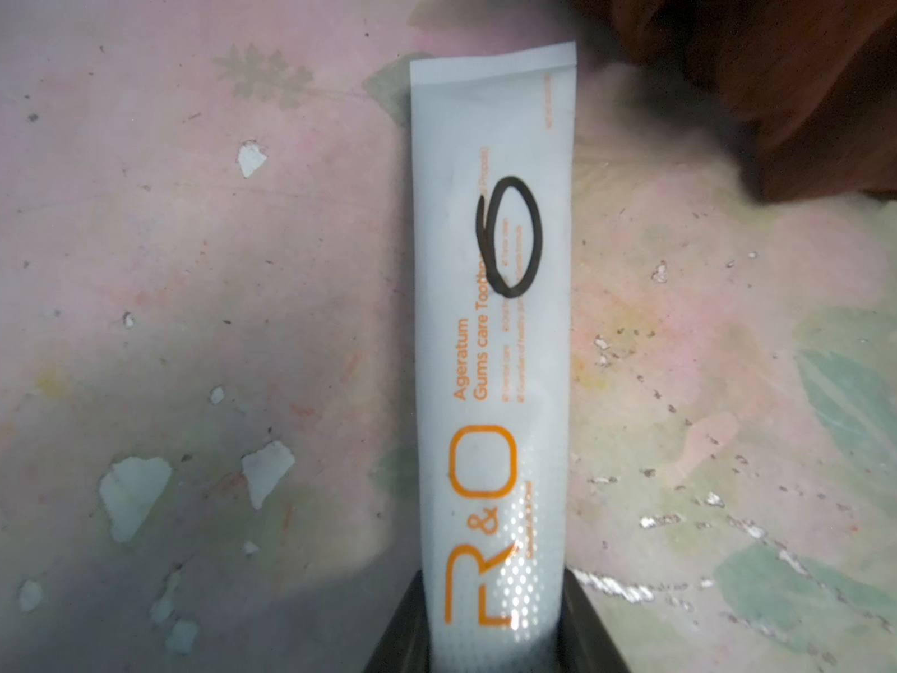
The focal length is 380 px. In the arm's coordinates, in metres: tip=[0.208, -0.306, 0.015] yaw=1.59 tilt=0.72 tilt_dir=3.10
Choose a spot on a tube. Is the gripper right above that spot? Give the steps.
Tube: pixel (491, 350)
Spot straight below the gripper: (495, 564)
Offset right in the image ~ -0.002 m
Offset up in the image ~ 0.048 m
Image right, in the arm's axes = (cos(yaw), sin(yaw)) = (cos(1.59), sin(1.59)) = (-0.019, 1.000)
Image up, in the arm's axes = (-sin(yaw), cos(yaw)) = (-1.000, -0.019)
Move = offset right * image right + offset up * image up = -0.002 * (-0.019, 1.000) + 0.048 * (-1.000, -0.019) = (-0.048, -0.003) m
Goal = tip + move = (0.208, -0.306) + (-0.048, -0.003) = (0.160, -0.309) m
Distance to move = sqrt((-0.048)**2 + (-0.003)**2) = 0.048 m
Lined up (within 0.02 m)? 0.048 >= 0.02, so no
